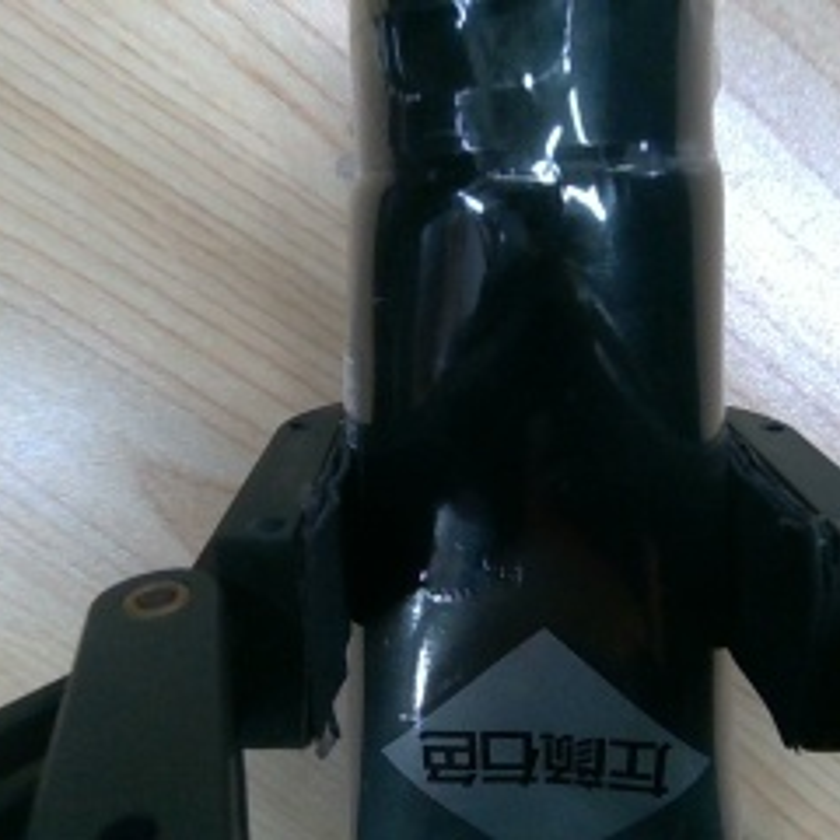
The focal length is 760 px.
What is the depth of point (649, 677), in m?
0.079
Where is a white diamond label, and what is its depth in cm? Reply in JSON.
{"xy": [540, 754], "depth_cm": 8.0}
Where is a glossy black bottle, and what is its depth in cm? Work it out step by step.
Pixel: (533, 411)
Edges: (351, 420), (719, 420)
Apparent span = 719 − 351 = 368 px
True span ≈ 4.0 cm
Depth = focal length × true span ÷ apparent span = 760 × 4.0 ÷ 368 = 8.3 cm
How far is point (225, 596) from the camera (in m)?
0.069
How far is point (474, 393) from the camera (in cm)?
7.6
